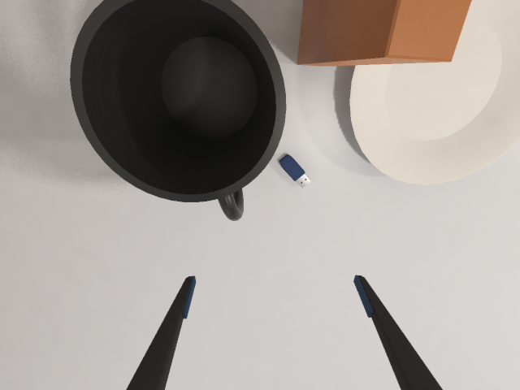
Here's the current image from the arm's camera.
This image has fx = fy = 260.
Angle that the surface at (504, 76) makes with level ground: 23 deg
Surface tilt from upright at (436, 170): 61 deg
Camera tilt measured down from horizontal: 64 deg
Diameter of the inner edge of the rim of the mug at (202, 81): 4in
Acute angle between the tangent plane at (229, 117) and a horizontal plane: 0 deg
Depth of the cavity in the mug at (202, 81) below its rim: 4in
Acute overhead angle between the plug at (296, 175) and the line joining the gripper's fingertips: 48 deg
